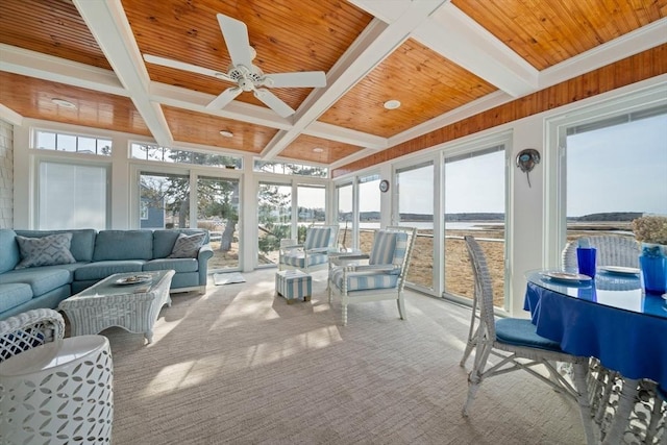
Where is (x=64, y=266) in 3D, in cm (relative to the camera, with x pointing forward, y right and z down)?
(305, -334, 54)

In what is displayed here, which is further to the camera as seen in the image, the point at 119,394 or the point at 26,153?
the point at 26,153

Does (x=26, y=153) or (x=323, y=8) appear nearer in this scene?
(x=323, y=8)

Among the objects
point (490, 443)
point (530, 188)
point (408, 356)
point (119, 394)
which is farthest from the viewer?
point (530, 188)

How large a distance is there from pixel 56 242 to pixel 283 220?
3666 millimetres

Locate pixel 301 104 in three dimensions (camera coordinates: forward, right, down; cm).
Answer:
(311, -40, -148)

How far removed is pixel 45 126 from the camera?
12.5 feet

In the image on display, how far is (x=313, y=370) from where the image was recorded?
1.79m

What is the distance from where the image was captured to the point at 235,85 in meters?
2.50

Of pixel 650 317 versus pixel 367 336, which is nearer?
pixel 650 317

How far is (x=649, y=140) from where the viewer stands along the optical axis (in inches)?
77.0

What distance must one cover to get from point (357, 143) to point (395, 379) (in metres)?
3.54

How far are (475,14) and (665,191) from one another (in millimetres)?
1965

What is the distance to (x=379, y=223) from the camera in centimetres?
478

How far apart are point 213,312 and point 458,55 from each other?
139 inches

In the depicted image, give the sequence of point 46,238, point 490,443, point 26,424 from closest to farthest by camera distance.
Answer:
point 26,424 → point 490,443 → point 46,238

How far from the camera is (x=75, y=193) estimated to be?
407 cm

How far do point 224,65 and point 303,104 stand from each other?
953mm

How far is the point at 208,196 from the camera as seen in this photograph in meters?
5.08

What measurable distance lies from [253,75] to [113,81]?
1616 mm

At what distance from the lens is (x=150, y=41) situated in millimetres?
2062

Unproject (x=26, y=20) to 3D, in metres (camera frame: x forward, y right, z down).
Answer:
(1.85, -2.30, -1.52)

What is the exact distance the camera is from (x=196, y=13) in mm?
1777
